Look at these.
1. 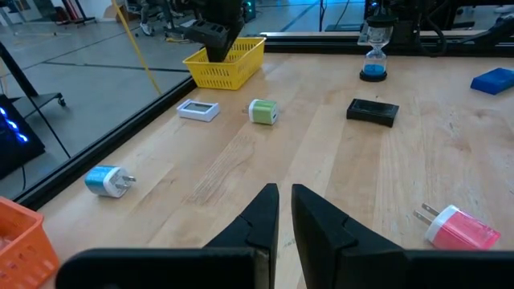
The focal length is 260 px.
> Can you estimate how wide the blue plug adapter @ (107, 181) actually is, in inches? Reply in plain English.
About 1.4 inches, judging by the image.
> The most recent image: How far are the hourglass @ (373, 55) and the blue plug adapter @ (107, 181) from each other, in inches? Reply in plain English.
I get 17.3 inches.
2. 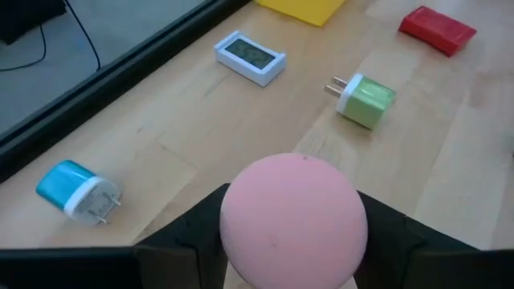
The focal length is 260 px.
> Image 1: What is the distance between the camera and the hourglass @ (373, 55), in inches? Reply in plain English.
Estimated at 17.5 inches.
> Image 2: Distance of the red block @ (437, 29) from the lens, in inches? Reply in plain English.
10.1 inches from the camera.
